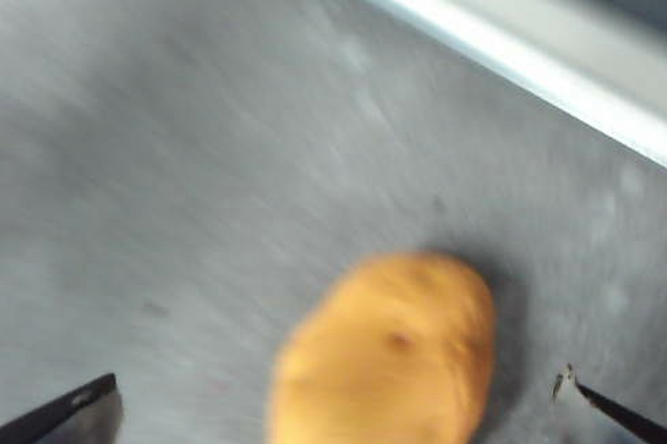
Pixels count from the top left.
In gripper-forward terms, how far away is the potato at x=383, y=389 from the tips?
35 millimeters
Give the lateral move that would center the gripper on the potato at x=383, y=389.
13 millimeters right
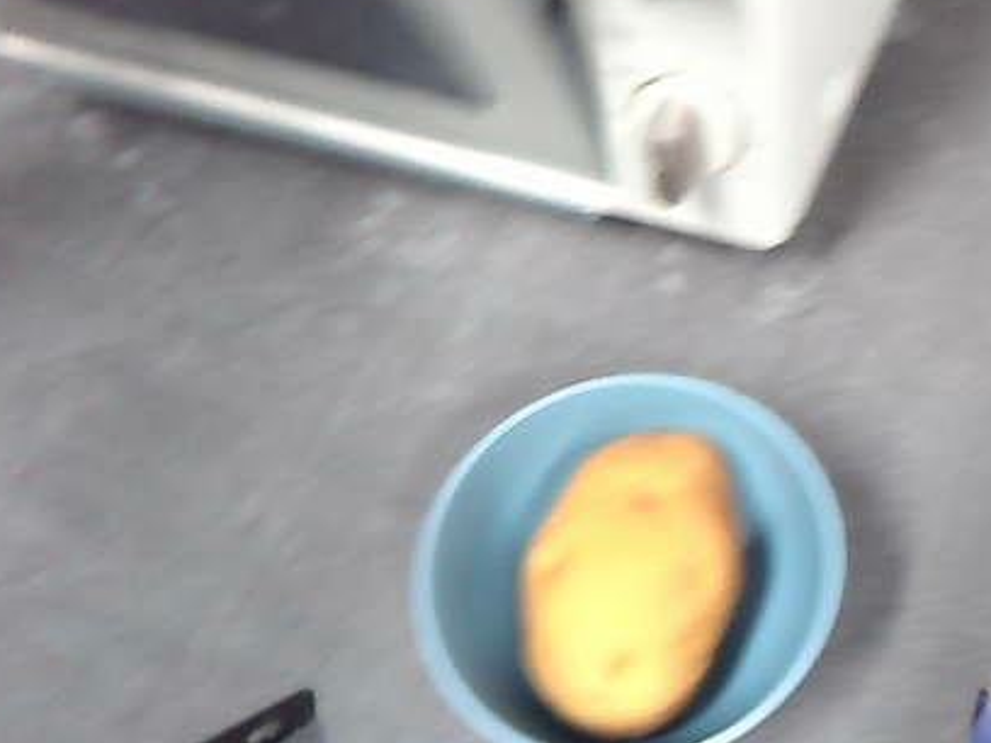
In gripper-forward terms, how far away is the bowl at x=800, y=515 from the tips?
190 millimeters
Give the lateral move that would center the gripper on the bowl at x=800, y=515.
46 millimeters right
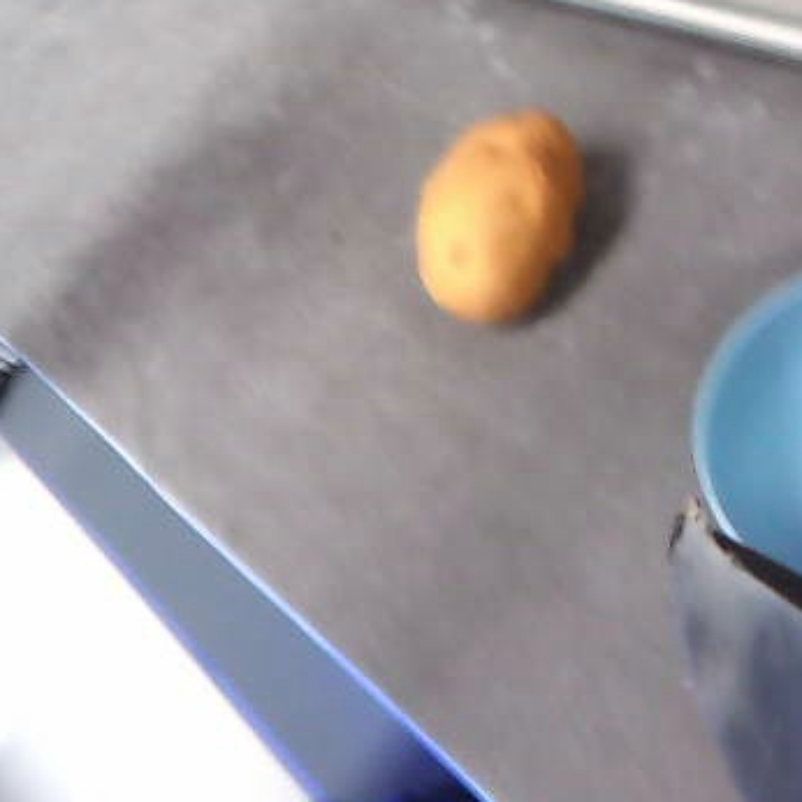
In gripper-forward terms, how far away is the potato at x=497, y=214 from the tips?
299 millimeters
Give the lateral move that would center the gripper on the potato at x=497, y=214.
78 millimeters right
